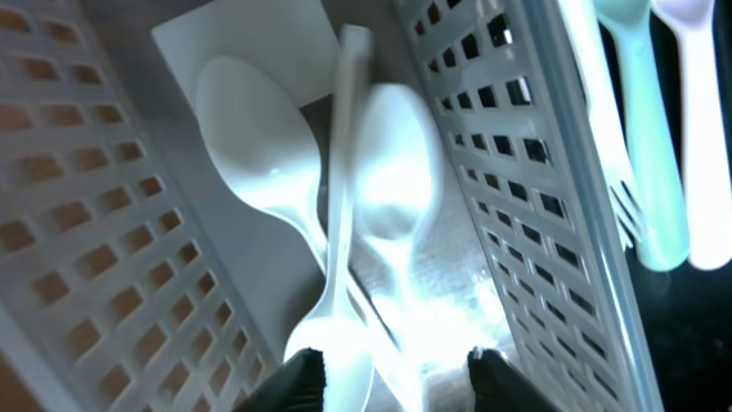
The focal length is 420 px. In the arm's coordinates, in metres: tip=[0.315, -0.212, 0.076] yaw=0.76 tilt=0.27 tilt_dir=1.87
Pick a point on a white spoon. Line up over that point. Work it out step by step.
White spoon: pixel (703, 178)
Where the gripper would land: (367, 260)
Gap right in the picture ≈ 0.140 m
Gap up in the picture ≈ 0.035 m
Picture right, in the arm's axes = (cos(yaw), sin(yaw)) = (cos(0.76), sin(0.76)) = (0.725, 0.689)
Picture up, in the arm's axes = (-sin(yaw), cos(yaw)) = (-0.689, 0.725)
Move = gap right × picture right + gap up × picture up = 0.140 × (0.725, 0.689) + 0.035 × (-0.689, 0.725) = (0.077, 0.122) m
New position = tip + move = (0.315, -0.212) + (0.077, 0.122) = (0.392, -0.090) m
Length of the move = √(0.077² + 0.122²) = 0.144 m
Lined up to begin with (within 0.02 m)? 0.144 ≥ 0.02, so no
